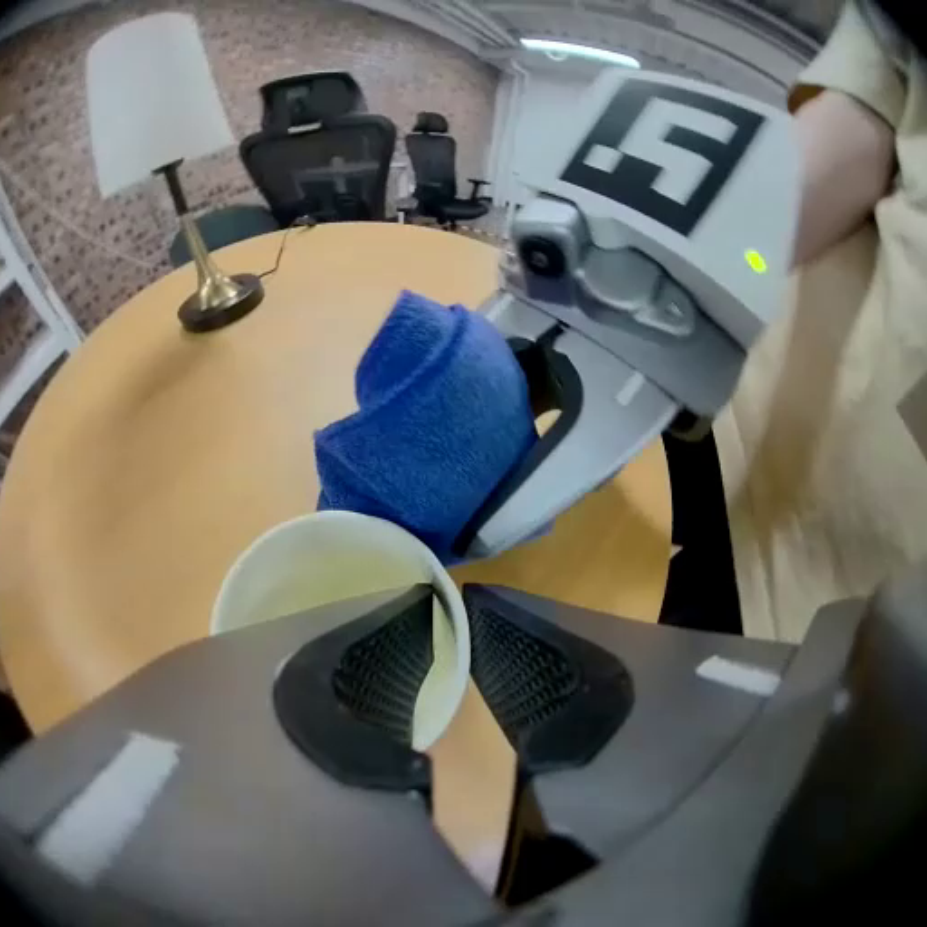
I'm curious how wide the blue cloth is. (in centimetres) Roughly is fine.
6 centimeters
